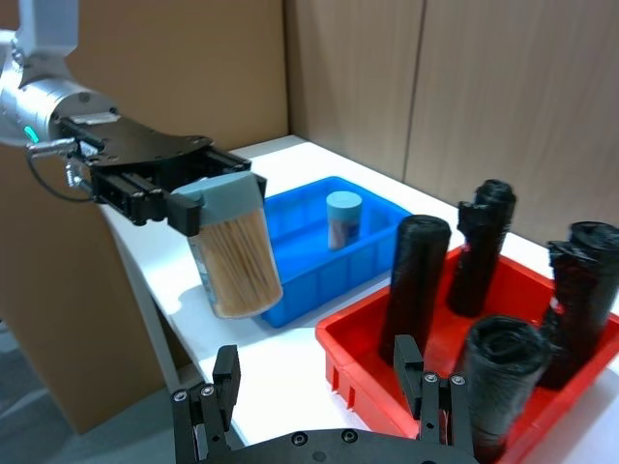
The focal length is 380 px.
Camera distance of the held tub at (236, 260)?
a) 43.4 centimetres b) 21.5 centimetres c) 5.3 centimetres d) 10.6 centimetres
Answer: b)
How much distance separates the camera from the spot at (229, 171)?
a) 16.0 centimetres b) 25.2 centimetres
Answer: b)
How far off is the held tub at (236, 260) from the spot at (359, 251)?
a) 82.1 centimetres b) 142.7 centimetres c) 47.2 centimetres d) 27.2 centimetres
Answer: d)
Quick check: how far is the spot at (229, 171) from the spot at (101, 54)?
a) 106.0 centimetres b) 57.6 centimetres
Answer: b)
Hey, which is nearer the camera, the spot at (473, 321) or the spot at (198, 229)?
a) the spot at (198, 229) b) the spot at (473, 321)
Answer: a)
